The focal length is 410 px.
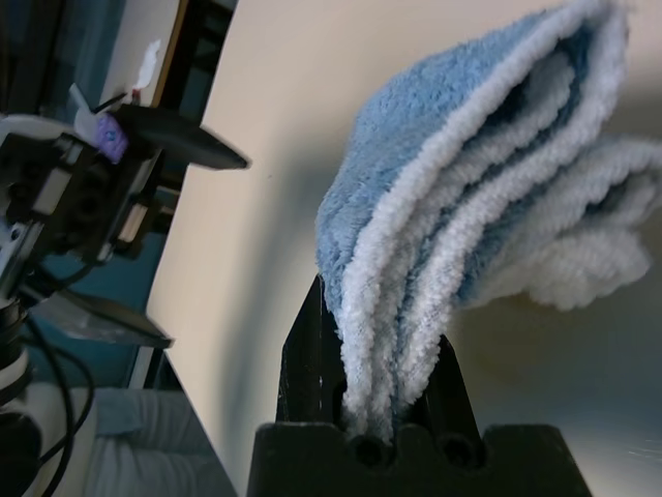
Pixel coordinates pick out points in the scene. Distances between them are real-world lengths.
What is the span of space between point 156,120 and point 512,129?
0.527ft

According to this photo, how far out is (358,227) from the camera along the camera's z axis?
7.6 cm

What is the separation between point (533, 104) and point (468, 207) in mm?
23

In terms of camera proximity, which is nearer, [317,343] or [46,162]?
[317,343]

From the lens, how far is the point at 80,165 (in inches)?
7.61

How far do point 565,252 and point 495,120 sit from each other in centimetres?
3.5

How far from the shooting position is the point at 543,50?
0.07 meters

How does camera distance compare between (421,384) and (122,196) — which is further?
(122,196)

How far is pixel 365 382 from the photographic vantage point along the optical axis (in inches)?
2.75

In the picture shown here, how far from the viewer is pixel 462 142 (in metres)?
0.07

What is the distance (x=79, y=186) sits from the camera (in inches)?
7.66

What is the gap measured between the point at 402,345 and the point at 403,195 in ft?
0.09

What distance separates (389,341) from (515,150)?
0.04 m

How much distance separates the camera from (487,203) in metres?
0.07

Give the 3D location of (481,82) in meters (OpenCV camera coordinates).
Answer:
(0.029, -0.031, 0.075)

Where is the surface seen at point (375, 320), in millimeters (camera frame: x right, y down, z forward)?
(9, 13, 74)

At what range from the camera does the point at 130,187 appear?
0.21 meters

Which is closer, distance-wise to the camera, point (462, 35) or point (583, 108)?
point (583, 108)

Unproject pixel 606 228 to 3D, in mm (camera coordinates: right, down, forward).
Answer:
(61, -4, 88)

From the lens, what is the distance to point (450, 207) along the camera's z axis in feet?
0.25

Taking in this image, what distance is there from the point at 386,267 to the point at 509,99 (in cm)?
4.0
